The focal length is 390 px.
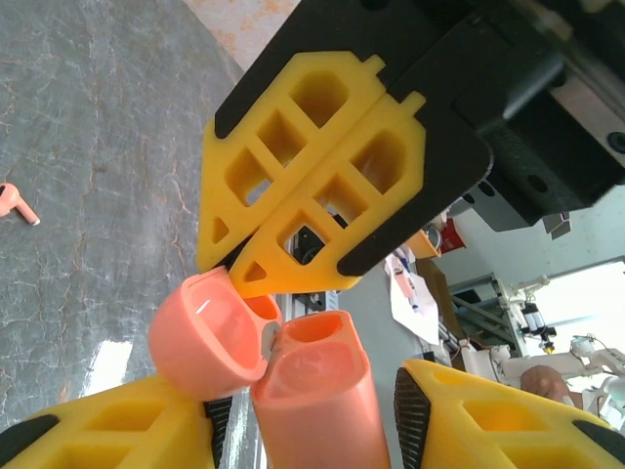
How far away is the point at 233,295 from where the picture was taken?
86 mm

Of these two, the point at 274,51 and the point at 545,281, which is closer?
the point at 274,51

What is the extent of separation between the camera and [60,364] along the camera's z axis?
0.250 meters

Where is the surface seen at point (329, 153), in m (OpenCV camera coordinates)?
(0.005, -0.017, 0.081)

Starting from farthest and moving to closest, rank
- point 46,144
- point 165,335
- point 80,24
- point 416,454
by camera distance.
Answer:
point 80,24, point 46,144, point 416,454, point 165,335

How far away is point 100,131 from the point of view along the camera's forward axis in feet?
1.128

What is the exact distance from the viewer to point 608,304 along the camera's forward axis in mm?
3281

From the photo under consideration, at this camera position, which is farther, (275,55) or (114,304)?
(114,304)

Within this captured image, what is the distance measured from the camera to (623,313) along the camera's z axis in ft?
10.655

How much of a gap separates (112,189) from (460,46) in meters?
0.330

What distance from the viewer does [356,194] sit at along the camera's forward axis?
0.268 feet

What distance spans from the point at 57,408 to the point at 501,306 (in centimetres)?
350.2

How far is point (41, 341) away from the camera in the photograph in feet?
0.806

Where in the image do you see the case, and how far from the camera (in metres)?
[317,401], 0.059 metres

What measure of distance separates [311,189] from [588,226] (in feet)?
12.789

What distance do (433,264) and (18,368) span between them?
3.579 m

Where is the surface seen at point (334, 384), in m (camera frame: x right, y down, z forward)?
(0.004, 0.025, 0.064)

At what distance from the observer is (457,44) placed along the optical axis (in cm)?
7.1

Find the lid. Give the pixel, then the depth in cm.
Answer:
(207, 337), 6.1 cm
